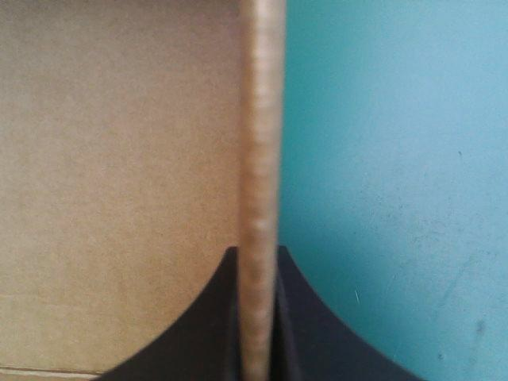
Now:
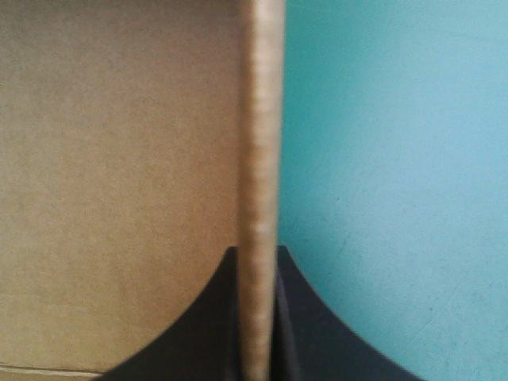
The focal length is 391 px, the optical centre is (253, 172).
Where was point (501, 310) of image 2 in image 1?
[410, 226]
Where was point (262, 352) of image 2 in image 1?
moved
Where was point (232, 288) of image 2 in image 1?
on the gripper
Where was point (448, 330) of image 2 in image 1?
[369, 248]
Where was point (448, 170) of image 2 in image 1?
[363, 119]
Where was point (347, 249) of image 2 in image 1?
[287, 197]
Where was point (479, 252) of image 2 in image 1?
[391, 182]
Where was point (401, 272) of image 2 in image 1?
[330, 208]
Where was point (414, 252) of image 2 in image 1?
[340, 190]
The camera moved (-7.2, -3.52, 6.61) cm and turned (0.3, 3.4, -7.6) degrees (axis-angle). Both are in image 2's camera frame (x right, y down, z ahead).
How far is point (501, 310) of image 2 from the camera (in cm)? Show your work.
Same point in image 1: (410, 226)
Lens distortion: small
Without the rotation = (410, 226) rotated by (-0.3, -3.4, 7.6) degrees = (375, 245)
Disparity in x = 375 - 501 = -126 px
Pixels from centre = 375 - 253 = 122 px
Depth = (focal length * move right - pixels from centre * move ahead) / disparity = (391 * (-7.2) - 122 * 6.61) / (-126) = (-2815.2 - 806.42) / (-126) = -3621.62 / (-126) = 28.7 cm
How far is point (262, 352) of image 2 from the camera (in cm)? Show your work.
Same point in image 1: it moved, so can't triangulate
Estimated depth ~ 9.4 cm
